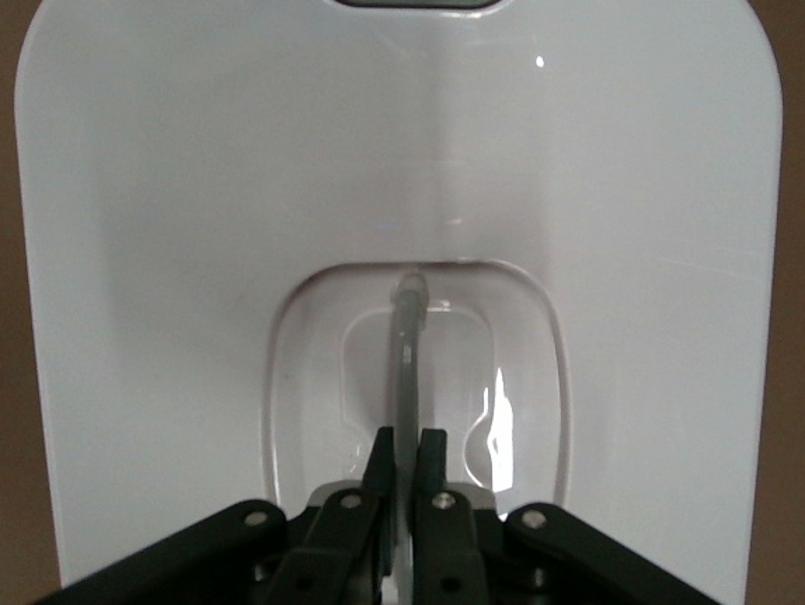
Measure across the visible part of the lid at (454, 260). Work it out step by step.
Actual span ≈ 25.1 cm
Endpoints: (26, 247), (773, 270)
Span in pixels = sqrt((773 - 26)^2 + (270 - 247)^2) = 747 px
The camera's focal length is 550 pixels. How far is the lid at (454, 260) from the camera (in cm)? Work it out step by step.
Distance from the camera = focal length * actual span / span in pixels = 550 * 25.1 / 747 = 18.5 cm
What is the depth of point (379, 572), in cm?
12.4
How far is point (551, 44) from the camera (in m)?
0.172
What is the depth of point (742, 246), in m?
0.191
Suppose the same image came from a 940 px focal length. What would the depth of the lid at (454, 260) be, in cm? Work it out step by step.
Distance from the camera = focal length * actual span / span in pixels = 940 * 25.1 / 747 = 31.6 cm
